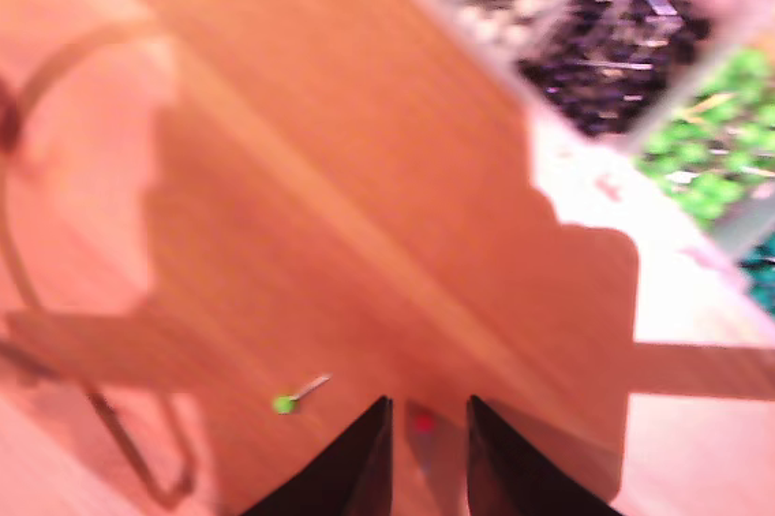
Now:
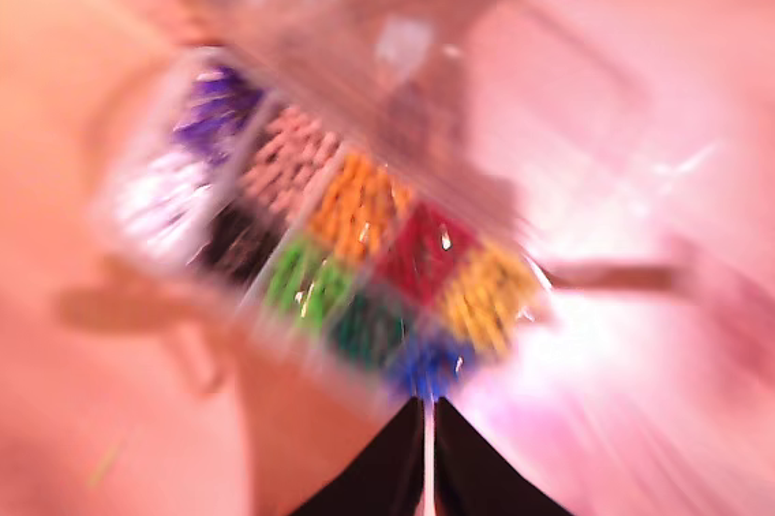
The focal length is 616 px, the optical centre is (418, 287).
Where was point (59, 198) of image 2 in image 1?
out of view
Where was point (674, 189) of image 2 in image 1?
out of view
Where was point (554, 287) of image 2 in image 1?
out of view
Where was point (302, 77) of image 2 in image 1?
out of view
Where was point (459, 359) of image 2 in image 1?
out of view
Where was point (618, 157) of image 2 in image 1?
out of view
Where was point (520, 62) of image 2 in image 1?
out of view
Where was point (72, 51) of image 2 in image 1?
out of view
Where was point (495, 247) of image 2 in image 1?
out of view
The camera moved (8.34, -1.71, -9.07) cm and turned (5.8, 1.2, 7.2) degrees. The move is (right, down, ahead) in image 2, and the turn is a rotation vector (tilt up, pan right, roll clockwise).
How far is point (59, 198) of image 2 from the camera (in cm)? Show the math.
Match in image 1: out of view, so can't triangulate
Depth by eye: about 21.0 cm
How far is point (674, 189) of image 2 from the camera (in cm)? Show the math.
Match in image 1: out of view, so can't triangulate
Depth by eye: about 19.7 cm
